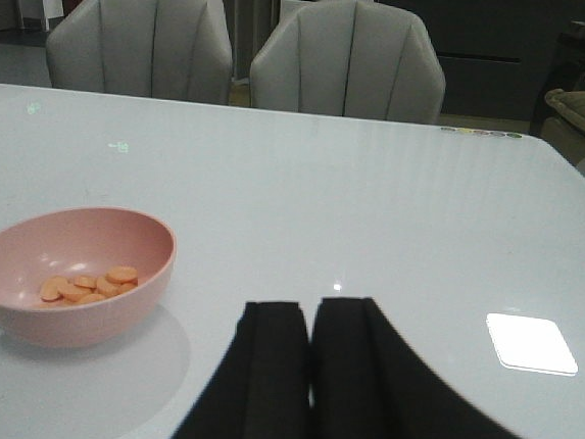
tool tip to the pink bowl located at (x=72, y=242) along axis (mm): 271
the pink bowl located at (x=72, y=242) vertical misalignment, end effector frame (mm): down 104
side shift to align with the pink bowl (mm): left 187
